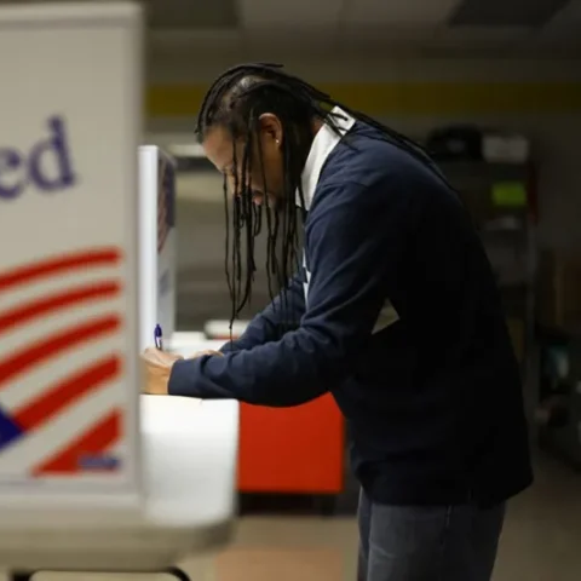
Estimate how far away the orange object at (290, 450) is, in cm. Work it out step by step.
Edge pixels: (238, 443), (344, 443)
Actual size: about 30.0 cm
Size in pixels = 344 - 238 = 106 px
Focal length: about 2210 px
Depth = focal length * actual size / size in pixels = 2210 * 30.0 / 106 = 625.5 cm
